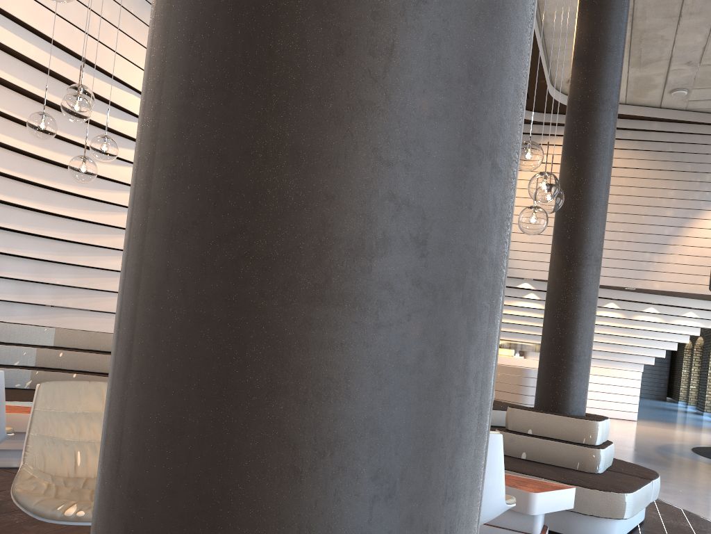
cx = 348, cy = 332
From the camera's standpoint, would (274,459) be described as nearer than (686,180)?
Yes

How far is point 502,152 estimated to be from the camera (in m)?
0.52

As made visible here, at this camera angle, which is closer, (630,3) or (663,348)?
(630,3)

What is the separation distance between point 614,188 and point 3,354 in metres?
11.2

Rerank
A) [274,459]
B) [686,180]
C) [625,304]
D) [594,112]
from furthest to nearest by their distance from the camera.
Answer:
1. [625,304]
2. [686,180]
3. [594,112]
4. [274,459]

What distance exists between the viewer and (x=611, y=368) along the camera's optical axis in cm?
1397

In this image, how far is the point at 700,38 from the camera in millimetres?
9172

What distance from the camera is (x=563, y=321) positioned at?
454 cm

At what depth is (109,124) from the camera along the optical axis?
15.8 ft

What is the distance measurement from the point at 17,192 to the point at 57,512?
3.28 meters

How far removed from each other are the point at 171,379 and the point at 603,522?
12.7 feet

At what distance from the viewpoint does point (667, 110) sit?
460 inches

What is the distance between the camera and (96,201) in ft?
16.7

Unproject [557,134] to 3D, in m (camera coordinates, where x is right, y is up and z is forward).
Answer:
(4.15, 3.95, 12.17)

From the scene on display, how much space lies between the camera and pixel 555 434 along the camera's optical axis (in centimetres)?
438

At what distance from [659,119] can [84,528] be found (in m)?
12.4

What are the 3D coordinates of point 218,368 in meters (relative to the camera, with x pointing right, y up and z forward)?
(-0.10, -0.03, 0.45)

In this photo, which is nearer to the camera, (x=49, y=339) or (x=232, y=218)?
(x=232, y=218)

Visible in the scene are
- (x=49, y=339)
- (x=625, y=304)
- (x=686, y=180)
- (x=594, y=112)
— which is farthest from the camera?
(x=625, y=304)

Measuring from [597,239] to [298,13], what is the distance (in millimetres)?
4529

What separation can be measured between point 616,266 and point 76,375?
10.4 meters

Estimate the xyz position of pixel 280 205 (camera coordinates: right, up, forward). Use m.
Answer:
(-0.05, 0.09, 0.44)

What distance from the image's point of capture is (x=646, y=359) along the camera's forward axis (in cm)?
1340
